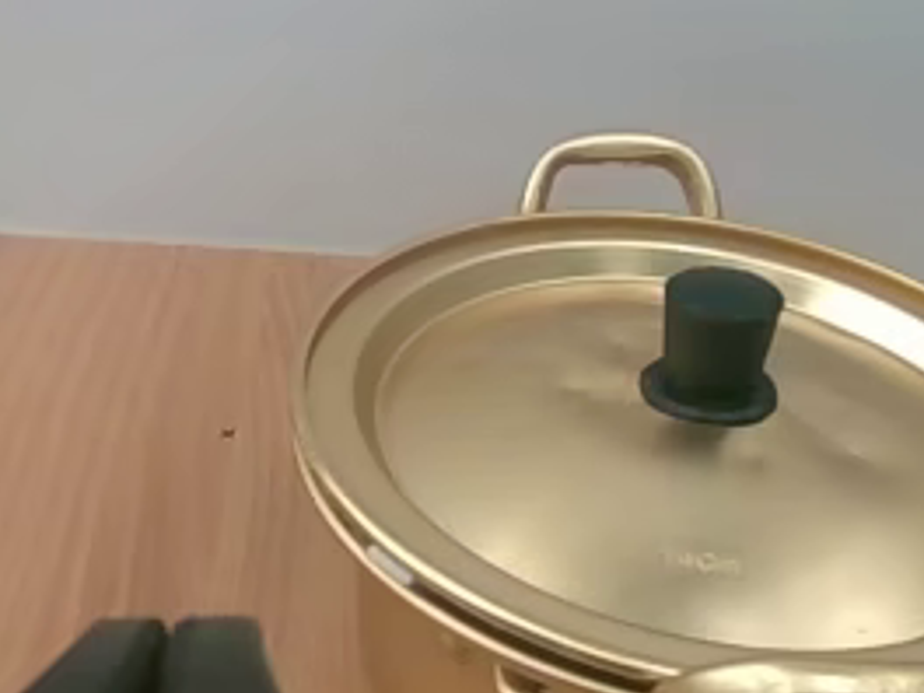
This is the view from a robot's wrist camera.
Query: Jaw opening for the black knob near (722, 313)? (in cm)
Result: around 2.0 centimetres
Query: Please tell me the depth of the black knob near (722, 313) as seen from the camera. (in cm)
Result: around 26.8 centimetres
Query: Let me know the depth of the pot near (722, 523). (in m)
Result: around 0.253 metres
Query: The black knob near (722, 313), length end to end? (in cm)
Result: around 3.2 centimetres
